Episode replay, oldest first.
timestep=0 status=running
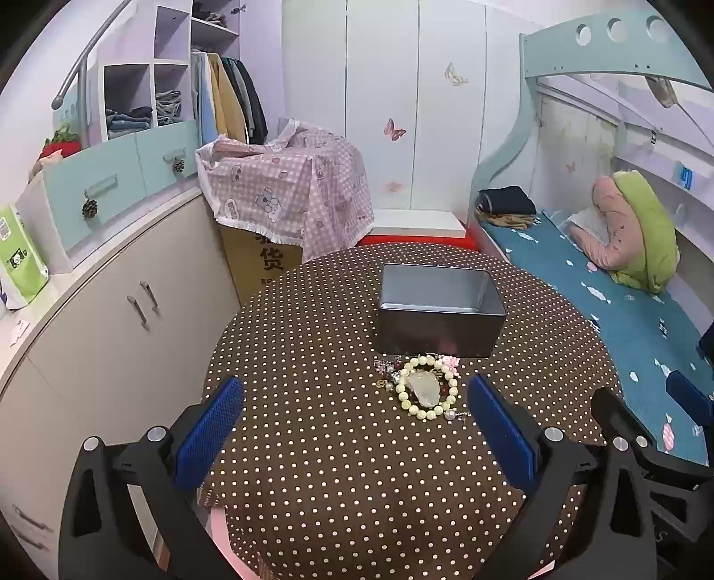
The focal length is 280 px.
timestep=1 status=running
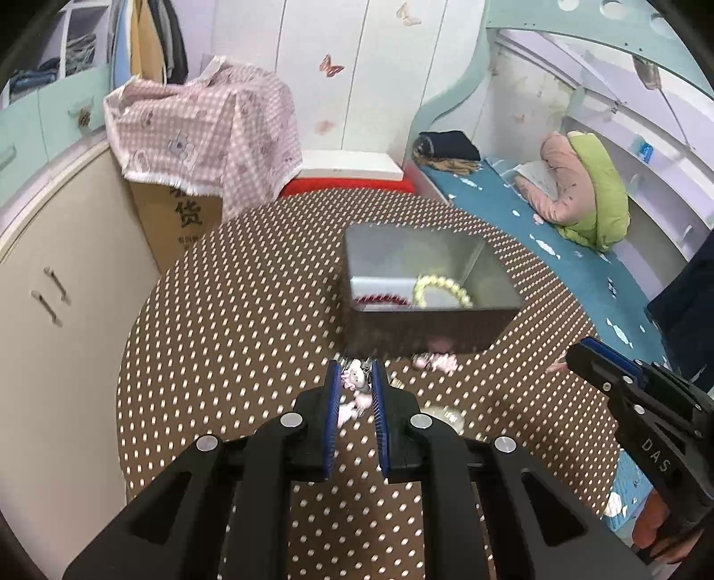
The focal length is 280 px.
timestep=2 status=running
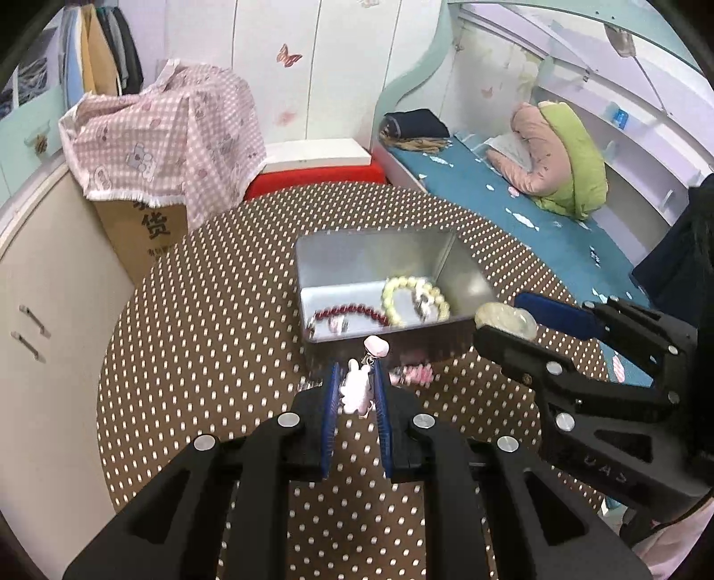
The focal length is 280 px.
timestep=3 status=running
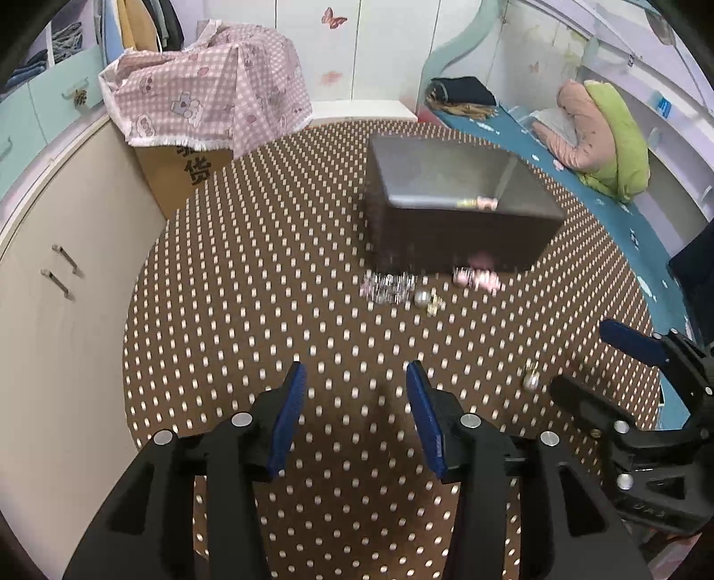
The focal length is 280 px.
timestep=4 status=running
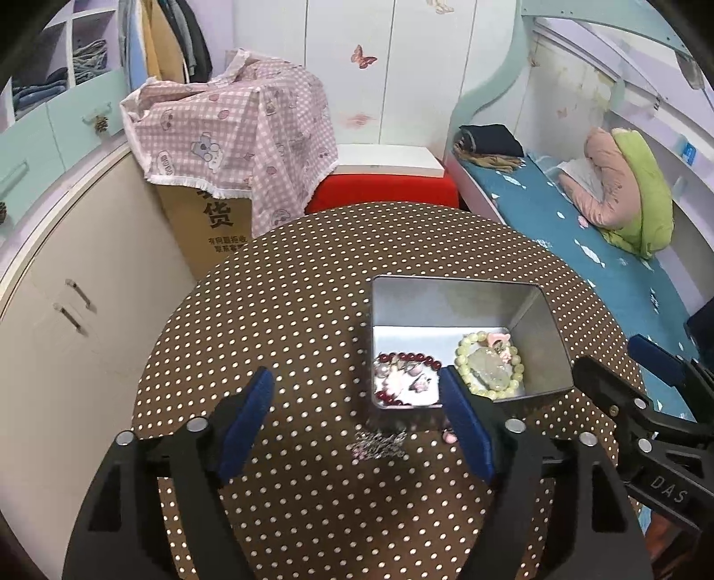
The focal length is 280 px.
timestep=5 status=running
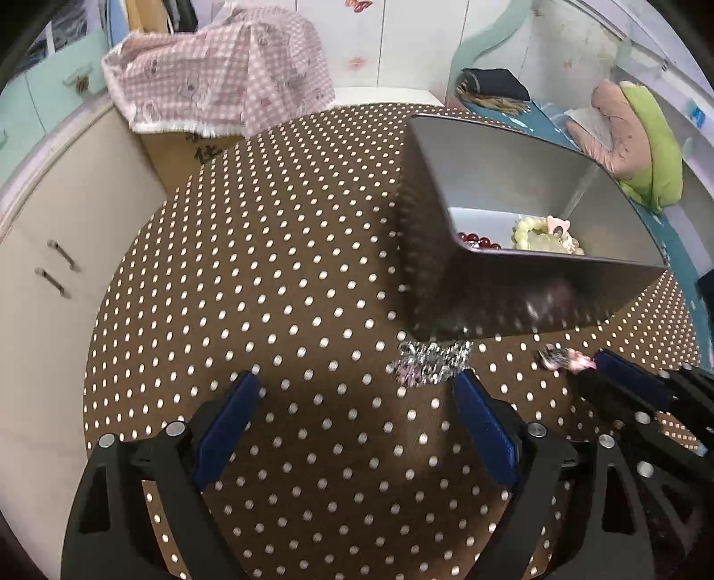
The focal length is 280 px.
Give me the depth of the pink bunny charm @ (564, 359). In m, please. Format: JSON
{"estimate_m": 0.12}

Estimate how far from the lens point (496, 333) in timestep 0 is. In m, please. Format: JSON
{"estimate_m": 0.29}

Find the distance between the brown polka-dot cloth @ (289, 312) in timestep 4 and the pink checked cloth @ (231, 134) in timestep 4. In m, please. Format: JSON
{"estimate_m": 0.61}

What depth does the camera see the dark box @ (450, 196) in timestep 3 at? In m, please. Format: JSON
{"estimate_m": 0.26}

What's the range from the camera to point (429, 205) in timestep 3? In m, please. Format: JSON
{"estimate_m": 0.15}

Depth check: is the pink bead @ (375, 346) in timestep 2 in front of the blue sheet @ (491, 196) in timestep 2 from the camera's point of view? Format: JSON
{"estimate": true}

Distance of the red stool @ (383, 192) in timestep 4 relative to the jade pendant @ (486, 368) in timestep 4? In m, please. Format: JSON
{"estimate_m": 1.13}

